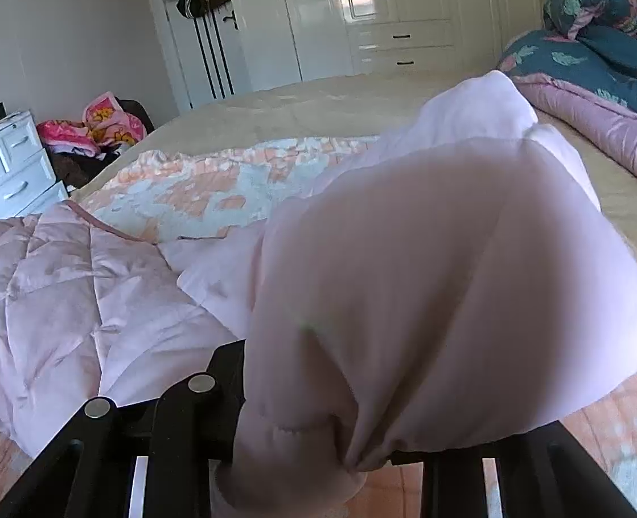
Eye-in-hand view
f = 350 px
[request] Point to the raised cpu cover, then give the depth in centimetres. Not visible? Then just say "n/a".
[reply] n/a
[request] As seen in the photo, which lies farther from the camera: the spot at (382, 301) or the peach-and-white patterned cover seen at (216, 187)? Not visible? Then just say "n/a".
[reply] The peach-and-white patterned cover seen at (216, 187)
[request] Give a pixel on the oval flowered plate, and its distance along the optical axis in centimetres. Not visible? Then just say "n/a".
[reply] n/a
